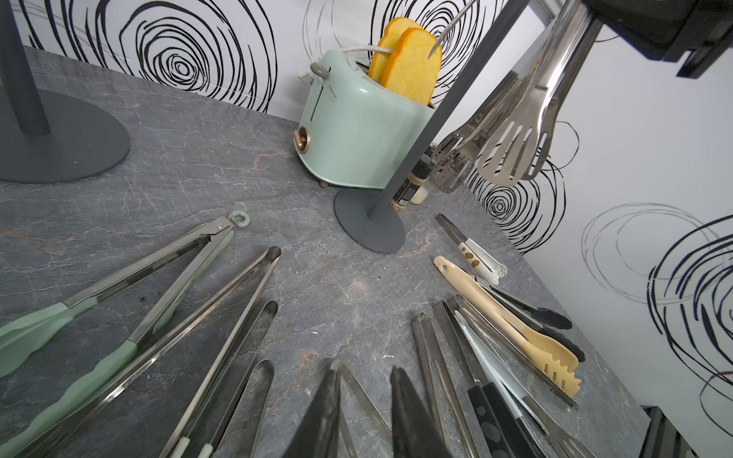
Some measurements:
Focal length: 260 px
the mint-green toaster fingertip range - 33 centimeters
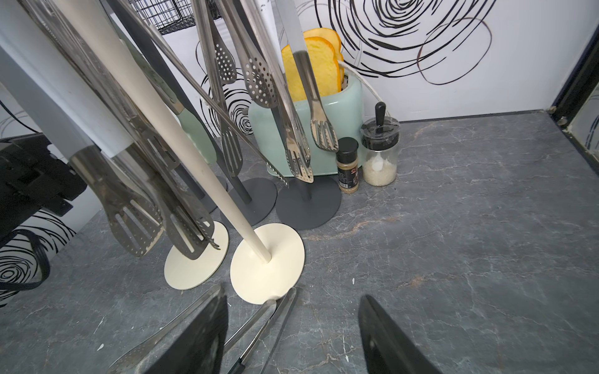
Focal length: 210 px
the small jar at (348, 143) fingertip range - 31 centimeters
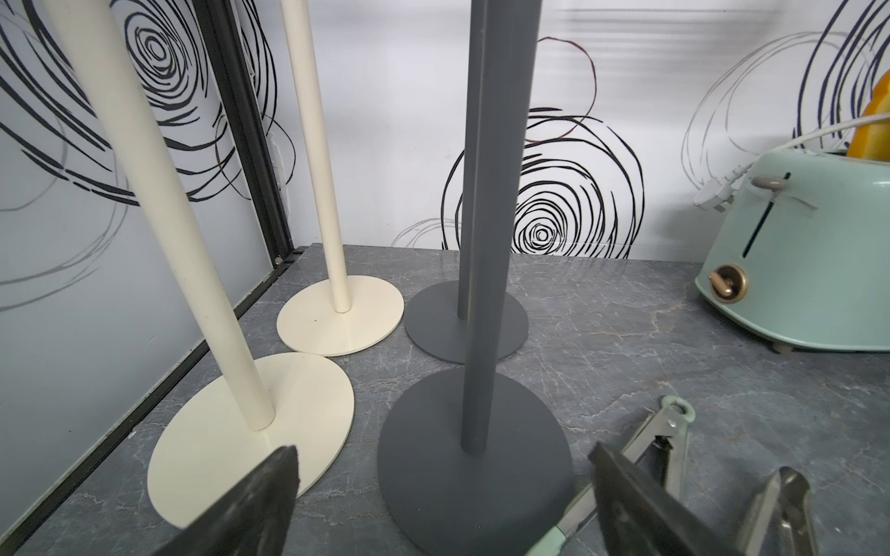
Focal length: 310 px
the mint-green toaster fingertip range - 37 centimeters
